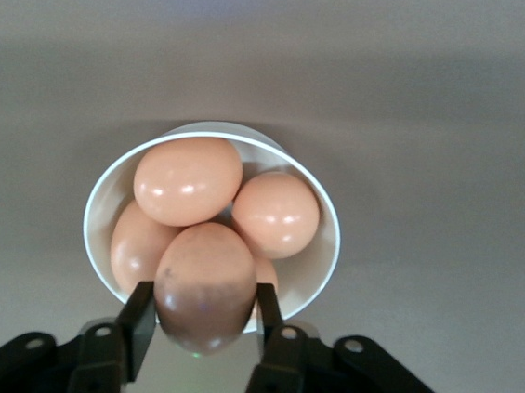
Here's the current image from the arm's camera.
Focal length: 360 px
1. Can you tell how far the smooth orange-brown egg is from the camera?
approx. 133 mm
2. Tell me how wide the smooth orange-brown egg is.
approx. 39 mm
3. Judging from the image, how far is the round white bowl at x=321, y=268 from the smooth orange-brown egg at x=206, y=288?
approx. 69 mm
4. How far away does the round white bowl sit from the point where this was shot?
approx. 177 mm
